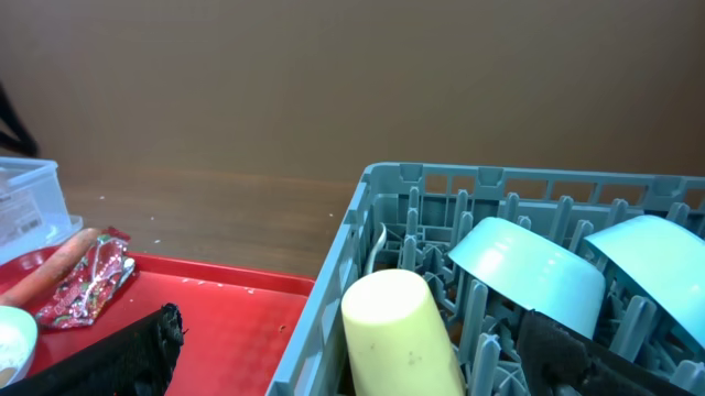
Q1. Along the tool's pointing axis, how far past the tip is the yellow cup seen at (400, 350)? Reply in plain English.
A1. The fingertips would come level with the yellow cup seen at (400, 350) after a forward move of 7.8 cm.

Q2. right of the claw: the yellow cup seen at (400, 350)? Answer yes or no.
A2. yes

